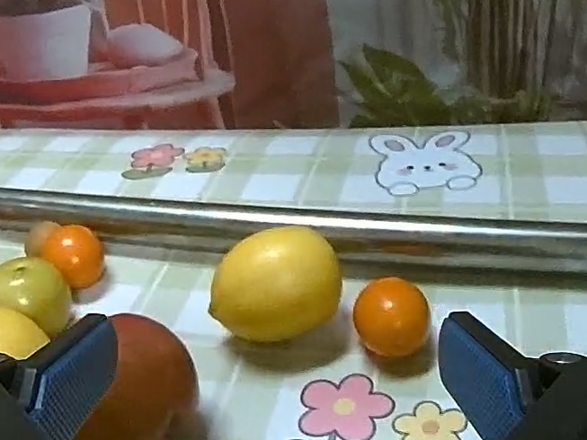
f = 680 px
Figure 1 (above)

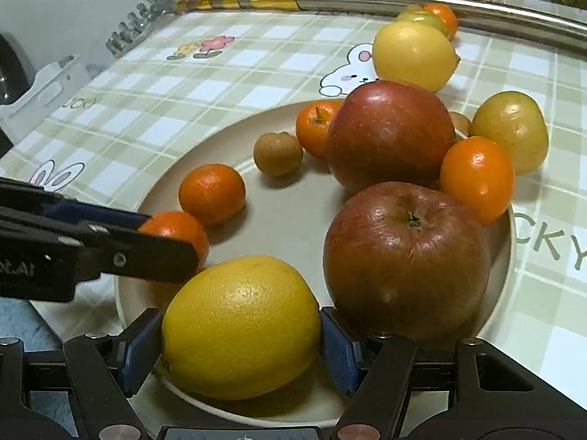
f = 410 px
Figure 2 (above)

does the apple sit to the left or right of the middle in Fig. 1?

left

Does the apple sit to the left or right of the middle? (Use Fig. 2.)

right

